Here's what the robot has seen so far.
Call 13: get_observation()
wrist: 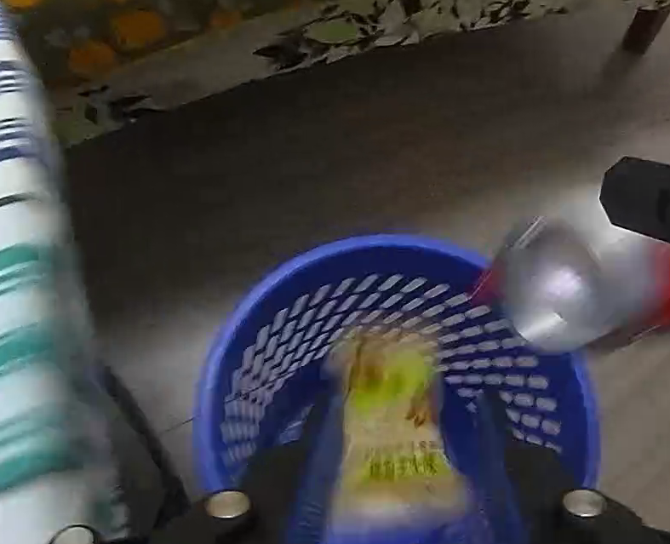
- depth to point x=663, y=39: 99.3 centimetres
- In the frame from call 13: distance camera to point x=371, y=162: 69.6 centimetres
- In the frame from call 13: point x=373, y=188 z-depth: 67.5 centimetres
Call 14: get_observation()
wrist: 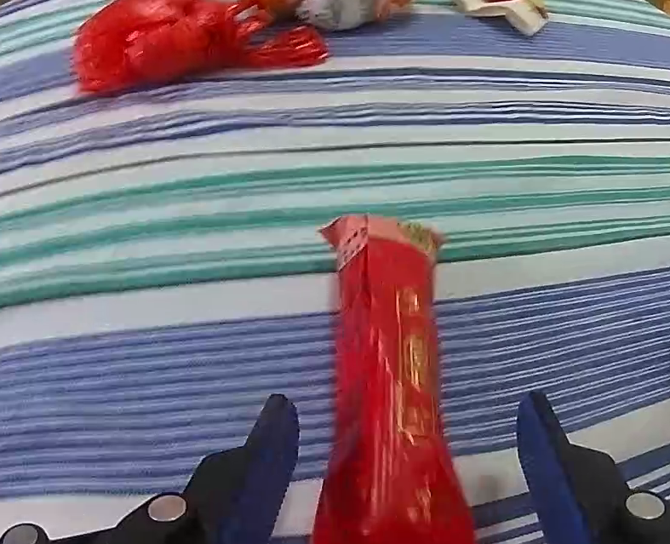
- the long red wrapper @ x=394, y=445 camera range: 10.7 centimetres
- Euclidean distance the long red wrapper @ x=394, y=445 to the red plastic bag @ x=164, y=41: 20.2 centimetres
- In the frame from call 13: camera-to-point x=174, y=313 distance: 57.2 centimetres
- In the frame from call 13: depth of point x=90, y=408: 9.8 centimetres
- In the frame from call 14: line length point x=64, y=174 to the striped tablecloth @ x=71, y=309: 7.0 centimetres
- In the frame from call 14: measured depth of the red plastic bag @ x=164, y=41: 21.6 centimetres
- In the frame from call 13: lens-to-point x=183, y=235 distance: 61.7 centimetres
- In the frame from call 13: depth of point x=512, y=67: 83.5 centimetres
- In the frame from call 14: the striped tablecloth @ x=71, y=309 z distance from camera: 16.1 centimetres
